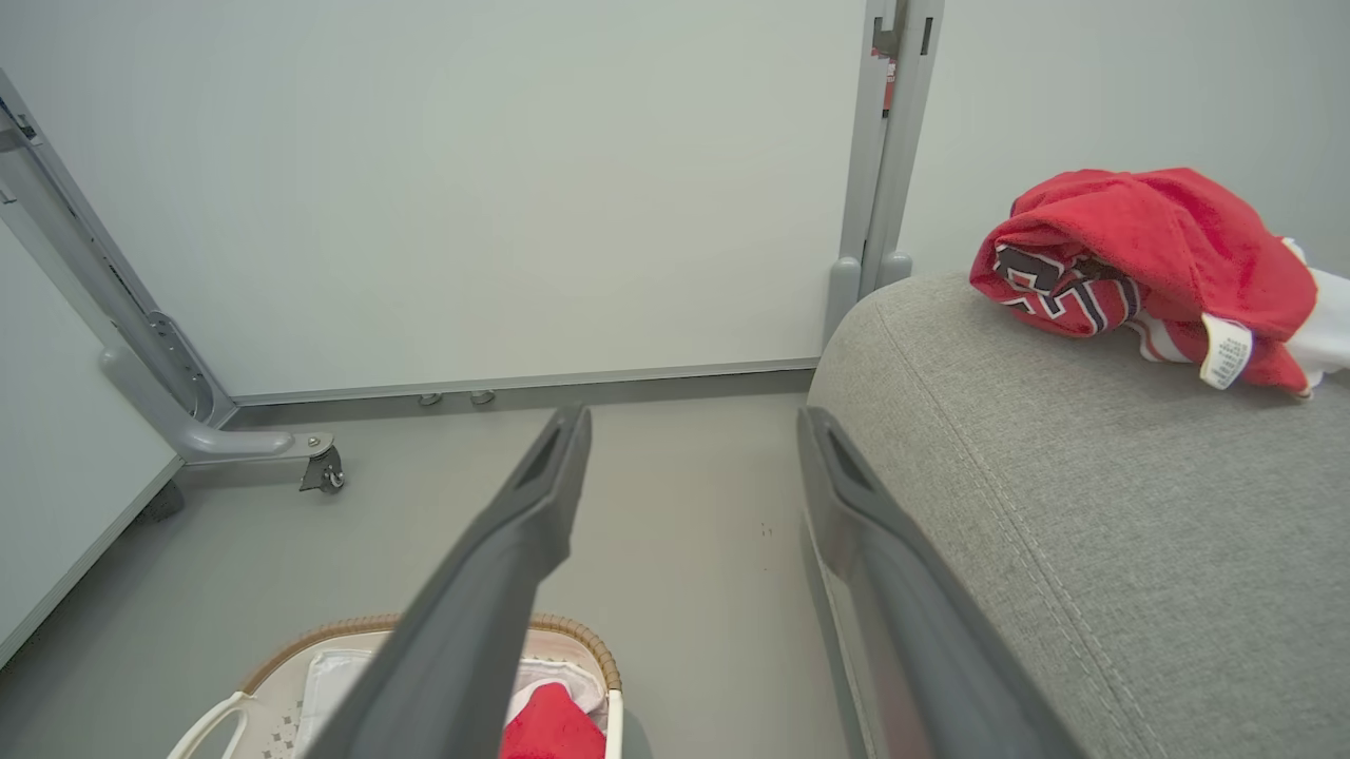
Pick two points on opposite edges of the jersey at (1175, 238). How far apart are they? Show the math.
True span ~ 9.3 cm
Edges: (1143, 336), (1197, 173)
Apparent span = sqrt((1197 - 1143)**2 + (336 - 173)**2) = 172 px
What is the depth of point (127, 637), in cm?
61.6
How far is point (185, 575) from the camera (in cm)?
68.6
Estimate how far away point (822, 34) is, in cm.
55.5
